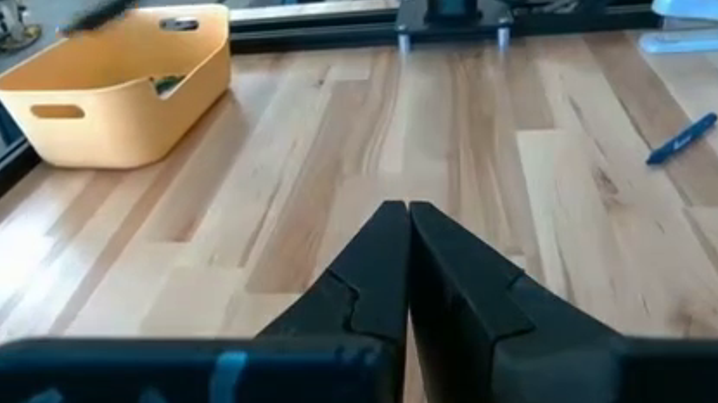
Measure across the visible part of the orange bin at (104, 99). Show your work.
Real size ≈ 19.1 cm
Opposite edges: (26, 134), (229, 50)
Size in pixels = √((229 - 26)² + (134 - 50)²) = 220 px
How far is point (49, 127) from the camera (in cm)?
44.4
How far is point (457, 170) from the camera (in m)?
0.408
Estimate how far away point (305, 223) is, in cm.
37.4
